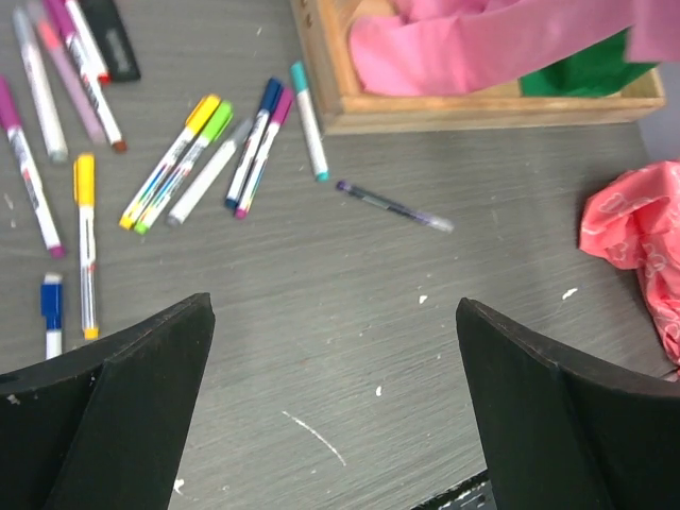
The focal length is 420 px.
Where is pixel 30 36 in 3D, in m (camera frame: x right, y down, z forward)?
(-0.242, -0.171, 0.321)

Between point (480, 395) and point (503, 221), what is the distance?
0.429 meters

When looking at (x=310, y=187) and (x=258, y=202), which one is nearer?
(x=258, y=202)

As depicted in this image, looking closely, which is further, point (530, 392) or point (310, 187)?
point (310, 187)

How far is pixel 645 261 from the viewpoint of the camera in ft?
1.890

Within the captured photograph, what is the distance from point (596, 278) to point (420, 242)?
297 mm

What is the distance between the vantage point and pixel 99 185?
0.330 metres

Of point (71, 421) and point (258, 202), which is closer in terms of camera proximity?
point (71, 421)

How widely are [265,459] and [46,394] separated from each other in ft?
1.054

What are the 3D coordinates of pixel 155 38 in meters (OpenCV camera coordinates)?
(-0.166, -0.196, 0.371)

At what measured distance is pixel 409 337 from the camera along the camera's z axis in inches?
16.84

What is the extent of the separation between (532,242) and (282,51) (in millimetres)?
377

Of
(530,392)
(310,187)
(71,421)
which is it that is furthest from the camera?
(310,187)

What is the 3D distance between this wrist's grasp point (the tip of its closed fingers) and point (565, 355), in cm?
7.8

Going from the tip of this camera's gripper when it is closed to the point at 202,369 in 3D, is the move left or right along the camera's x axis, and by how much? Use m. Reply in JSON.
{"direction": "left", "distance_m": 0.044}

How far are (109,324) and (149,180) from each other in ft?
0.390

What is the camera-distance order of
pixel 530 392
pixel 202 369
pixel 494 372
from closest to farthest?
pixel 530 392, pixel 494 372, pixel 202 369

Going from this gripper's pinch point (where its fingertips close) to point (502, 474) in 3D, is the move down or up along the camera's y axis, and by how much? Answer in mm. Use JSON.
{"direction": "down", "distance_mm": 41}

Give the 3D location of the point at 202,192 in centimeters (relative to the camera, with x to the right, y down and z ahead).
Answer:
(-12.0, -5.5, 35.9)

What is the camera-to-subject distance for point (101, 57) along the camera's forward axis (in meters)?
0.339

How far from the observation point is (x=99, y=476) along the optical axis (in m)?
0.078

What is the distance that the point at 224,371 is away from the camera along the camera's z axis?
1.134 ft

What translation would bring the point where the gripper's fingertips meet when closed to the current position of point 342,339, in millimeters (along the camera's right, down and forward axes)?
(4, 62, 246)

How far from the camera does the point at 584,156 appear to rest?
0.612m

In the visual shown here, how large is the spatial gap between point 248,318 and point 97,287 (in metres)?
0.119

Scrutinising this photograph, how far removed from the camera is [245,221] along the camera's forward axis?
37.6 centimetres

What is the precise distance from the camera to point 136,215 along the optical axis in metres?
0.329
